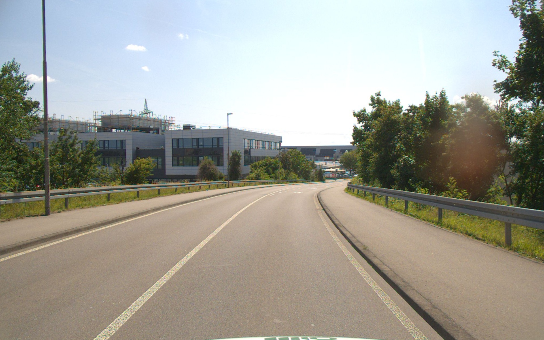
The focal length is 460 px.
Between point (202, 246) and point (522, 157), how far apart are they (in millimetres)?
16299

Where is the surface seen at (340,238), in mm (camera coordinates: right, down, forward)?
(1514, 1605, 10805)

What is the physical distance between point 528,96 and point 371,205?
7.86 meters

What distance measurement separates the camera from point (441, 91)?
24.0 metres

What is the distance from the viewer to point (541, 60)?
13.6 meters

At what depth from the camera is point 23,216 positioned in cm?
1340

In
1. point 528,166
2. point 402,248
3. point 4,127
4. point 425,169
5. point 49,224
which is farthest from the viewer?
point 425,169

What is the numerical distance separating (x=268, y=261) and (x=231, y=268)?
953mm

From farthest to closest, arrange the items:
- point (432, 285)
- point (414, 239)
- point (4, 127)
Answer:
point (4, 127)
point (414, 239)
point (432, 285)

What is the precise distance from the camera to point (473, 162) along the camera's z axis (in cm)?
2202

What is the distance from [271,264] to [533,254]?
4.39 m

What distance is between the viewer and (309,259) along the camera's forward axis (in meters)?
7.99

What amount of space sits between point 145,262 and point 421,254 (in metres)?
4.77

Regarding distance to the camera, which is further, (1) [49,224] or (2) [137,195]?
(2) [137,195]

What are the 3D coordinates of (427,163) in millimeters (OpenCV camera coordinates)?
(8170, -204, 24687)

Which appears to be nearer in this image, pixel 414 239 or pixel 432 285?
pixel 432 285

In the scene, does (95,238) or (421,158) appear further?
(421,158)

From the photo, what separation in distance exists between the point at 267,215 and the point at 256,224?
3048mm

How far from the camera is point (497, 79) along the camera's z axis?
47.5ft

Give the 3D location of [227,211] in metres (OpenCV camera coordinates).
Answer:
(-1.98, 1.70, 18.41)

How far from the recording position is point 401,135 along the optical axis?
2998 centimetres

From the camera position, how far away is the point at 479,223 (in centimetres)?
1144

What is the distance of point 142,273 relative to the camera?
6764 mm
